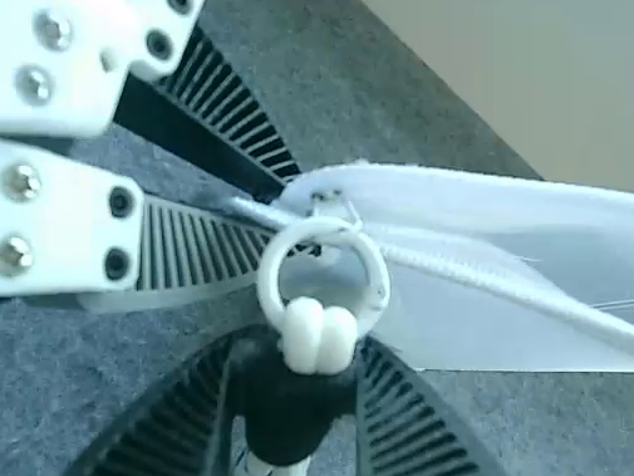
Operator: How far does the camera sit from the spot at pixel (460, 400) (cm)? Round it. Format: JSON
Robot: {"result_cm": 33}
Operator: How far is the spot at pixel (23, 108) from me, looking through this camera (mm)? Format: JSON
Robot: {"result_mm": 78}
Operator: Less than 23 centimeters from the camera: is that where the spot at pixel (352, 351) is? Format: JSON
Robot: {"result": true}
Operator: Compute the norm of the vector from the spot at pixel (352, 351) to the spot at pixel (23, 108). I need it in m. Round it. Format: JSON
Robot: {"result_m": 0.07}
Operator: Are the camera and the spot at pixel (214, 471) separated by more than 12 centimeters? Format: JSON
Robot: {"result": false}
